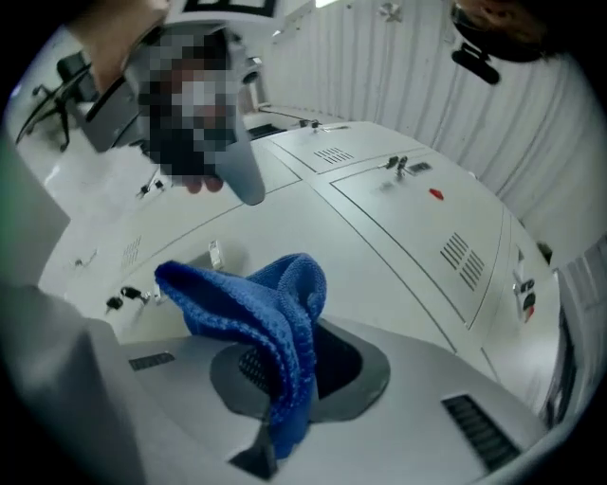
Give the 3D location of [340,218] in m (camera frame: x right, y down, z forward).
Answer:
(0.043, -0.028, 0.170)

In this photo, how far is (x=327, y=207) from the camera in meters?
0.181

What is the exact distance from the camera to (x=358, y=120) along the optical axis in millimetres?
1465

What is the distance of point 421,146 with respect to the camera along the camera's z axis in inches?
12.87

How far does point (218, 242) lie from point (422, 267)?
23.6 centimetres

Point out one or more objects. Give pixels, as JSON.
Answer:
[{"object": "blue cloth", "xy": [266, 323]}]

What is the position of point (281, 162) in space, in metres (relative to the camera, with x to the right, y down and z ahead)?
(-0.046, -0.158, 0.262)

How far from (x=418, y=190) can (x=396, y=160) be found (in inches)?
2.51

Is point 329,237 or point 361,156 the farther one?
point 361,156

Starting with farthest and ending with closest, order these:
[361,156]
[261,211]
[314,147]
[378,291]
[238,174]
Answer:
1. [314,147]
2. [361,156]
3. [261,211]
4. [378,291]
5. [238,174]

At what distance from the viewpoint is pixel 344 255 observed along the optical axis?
14.2 cm

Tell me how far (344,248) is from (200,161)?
161 mm

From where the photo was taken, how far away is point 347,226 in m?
0.162

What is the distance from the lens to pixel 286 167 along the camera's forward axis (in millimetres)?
249

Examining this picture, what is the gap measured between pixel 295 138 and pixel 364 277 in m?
0.391

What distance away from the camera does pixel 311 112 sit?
2083 millimetres

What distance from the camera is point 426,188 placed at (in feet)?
0.658

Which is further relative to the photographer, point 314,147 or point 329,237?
point 314,147
